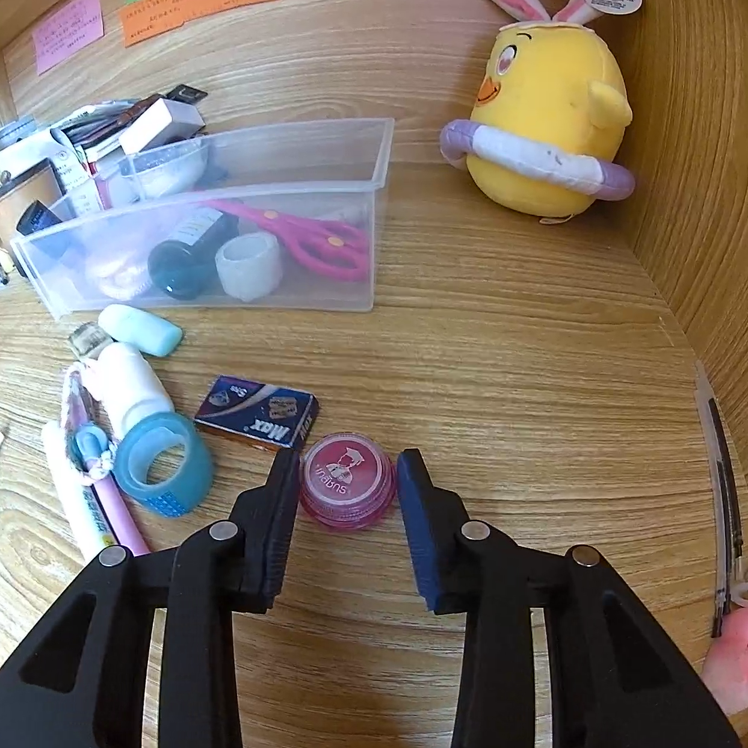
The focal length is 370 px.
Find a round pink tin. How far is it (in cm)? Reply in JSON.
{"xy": [346, 473], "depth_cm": 11.2}
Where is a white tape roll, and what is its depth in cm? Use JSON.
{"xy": [250, 259], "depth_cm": 17.7}
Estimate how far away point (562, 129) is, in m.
0.173
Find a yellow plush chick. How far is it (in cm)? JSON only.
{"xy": [554, 85], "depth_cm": 16.0}
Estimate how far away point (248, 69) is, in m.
0.297
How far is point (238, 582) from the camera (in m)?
0.064
